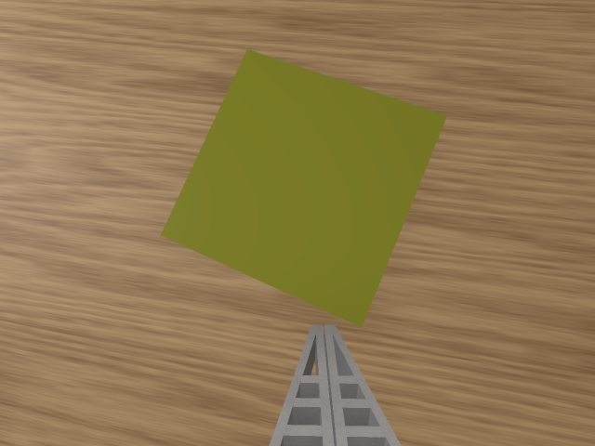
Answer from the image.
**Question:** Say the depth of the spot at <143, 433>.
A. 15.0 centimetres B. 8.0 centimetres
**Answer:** A

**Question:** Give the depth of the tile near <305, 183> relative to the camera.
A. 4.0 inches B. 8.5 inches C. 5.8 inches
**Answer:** C

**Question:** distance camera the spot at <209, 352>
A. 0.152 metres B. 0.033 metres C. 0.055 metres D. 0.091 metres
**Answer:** A

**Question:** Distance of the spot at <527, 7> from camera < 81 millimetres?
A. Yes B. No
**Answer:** B

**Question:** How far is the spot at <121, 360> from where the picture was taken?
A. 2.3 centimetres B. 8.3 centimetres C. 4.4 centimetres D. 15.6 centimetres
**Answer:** D

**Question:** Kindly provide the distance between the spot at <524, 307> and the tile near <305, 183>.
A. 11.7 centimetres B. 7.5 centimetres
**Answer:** A

